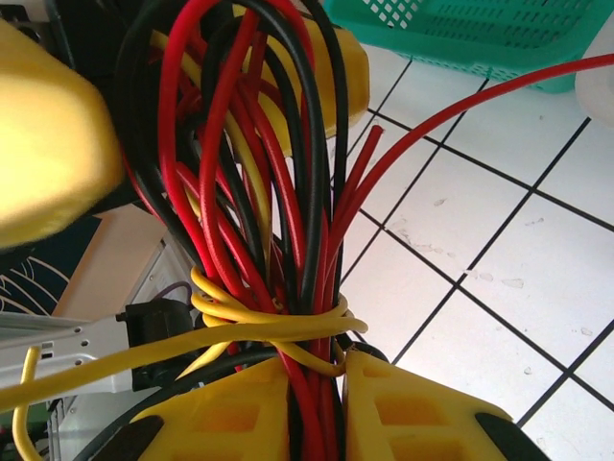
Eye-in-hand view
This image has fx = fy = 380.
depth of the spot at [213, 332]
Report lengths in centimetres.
Roughly 7.2 cm from the viewpoint.
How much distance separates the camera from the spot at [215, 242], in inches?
About 3.1 in from the camera.
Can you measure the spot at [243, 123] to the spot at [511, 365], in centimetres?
I'd say 29.5 cm.
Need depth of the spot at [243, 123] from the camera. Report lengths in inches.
Around 3.1 in.
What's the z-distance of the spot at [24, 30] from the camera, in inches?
Maybe 4.6 in.
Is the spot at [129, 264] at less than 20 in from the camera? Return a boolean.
false
